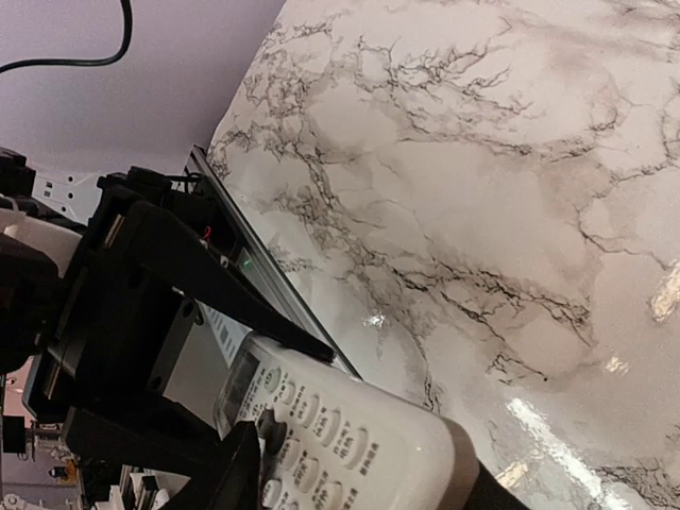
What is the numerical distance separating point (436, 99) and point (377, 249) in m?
0.113

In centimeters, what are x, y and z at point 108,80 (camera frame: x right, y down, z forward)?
(-35.7, -27.6, 46.8)

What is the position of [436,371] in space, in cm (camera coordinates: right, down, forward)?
(6.0, 6.8, 19.8)

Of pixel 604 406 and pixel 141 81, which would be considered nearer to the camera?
pixel 604 406

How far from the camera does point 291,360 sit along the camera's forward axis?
4.20 inches

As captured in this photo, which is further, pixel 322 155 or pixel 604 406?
pixel 322 155

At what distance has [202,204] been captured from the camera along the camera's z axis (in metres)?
0.433

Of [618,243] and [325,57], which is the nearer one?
[618,243]

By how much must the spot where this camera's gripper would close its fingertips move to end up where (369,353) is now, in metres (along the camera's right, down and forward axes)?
(0.023, 0.016, 0.144)

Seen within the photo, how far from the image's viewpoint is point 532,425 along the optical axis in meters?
0.150

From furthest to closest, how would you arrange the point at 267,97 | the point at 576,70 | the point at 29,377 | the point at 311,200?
the point at 267,97 → the point at 311,200 → the point at 576,70 → the point at 29,377

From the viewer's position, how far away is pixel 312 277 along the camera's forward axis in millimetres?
295

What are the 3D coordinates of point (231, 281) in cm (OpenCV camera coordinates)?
(-3.3, 0.9, 11.8)

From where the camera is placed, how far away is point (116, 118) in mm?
512

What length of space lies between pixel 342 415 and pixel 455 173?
17.9 cm

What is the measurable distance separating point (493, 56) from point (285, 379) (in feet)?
0.746

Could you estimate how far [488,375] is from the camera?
0.573 feet

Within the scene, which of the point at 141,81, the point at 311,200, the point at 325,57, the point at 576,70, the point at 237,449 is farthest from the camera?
the point at 141,81

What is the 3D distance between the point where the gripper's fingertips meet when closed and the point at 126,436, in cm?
7.3

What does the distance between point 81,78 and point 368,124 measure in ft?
1.599

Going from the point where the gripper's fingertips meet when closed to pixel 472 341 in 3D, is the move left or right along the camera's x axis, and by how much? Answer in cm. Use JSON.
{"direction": "right", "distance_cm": 7.4}

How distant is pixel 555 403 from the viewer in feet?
0.474

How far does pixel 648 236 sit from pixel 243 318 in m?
0.177

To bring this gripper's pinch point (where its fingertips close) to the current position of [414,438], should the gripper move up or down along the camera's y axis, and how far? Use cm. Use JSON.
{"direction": "up", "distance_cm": 2.0}

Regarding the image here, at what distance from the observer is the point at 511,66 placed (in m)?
0.191

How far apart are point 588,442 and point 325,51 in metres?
0.396

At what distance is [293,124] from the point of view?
363mm
